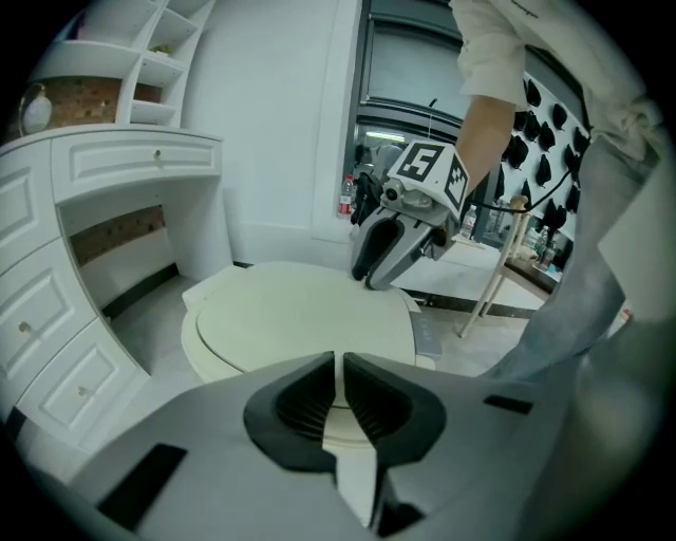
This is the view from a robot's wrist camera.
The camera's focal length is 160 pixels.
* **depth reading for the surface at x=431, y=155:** 144 mm
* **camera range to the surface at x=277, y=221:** 770 mm
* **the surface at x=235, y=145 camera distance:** 610 mm
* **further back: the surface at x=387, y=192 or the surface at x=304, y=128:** the surface at x=304, y=128
